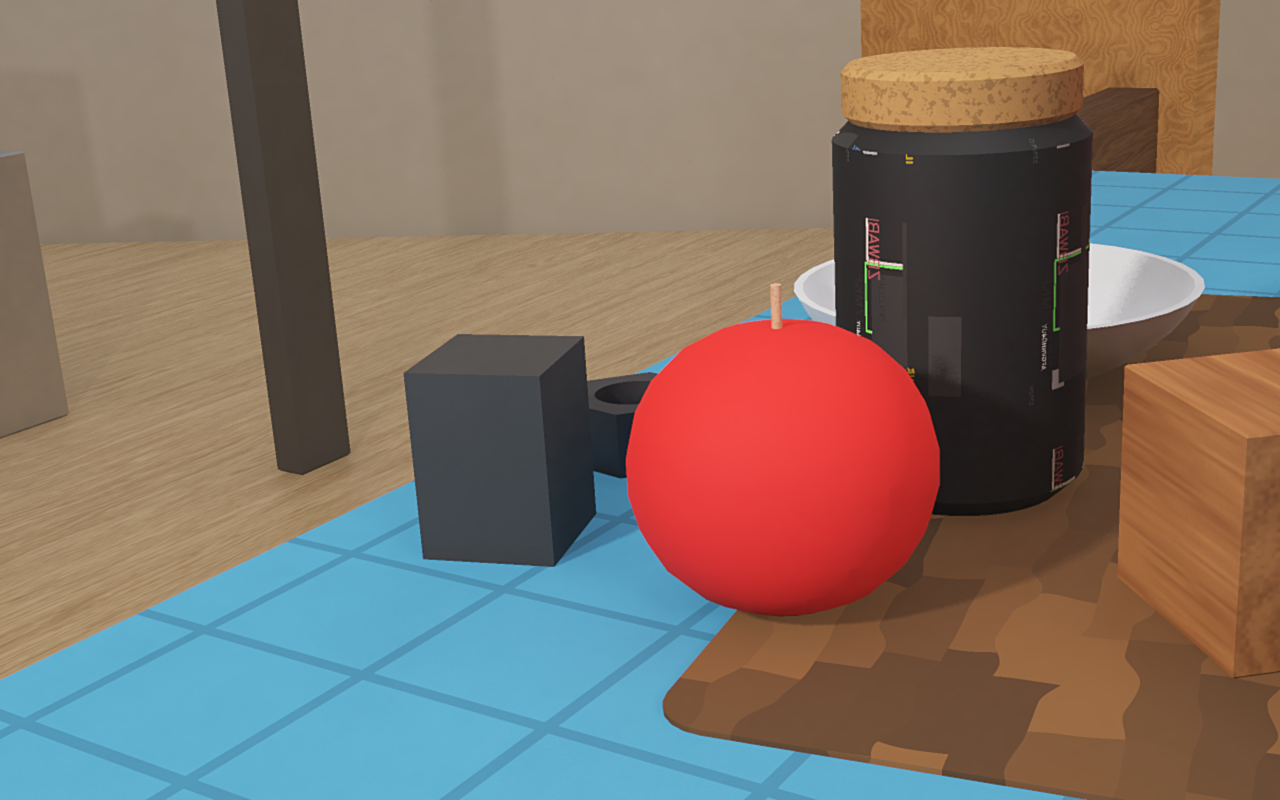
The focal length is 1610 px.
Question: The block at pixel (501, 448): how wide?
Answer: 5cm

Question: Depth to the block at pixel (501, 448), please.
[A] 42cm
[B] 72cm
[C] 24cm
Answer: [A] 42cm

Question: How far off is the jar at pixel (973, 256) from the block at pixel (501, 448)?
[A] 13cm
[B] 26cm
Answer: [A] 13cm

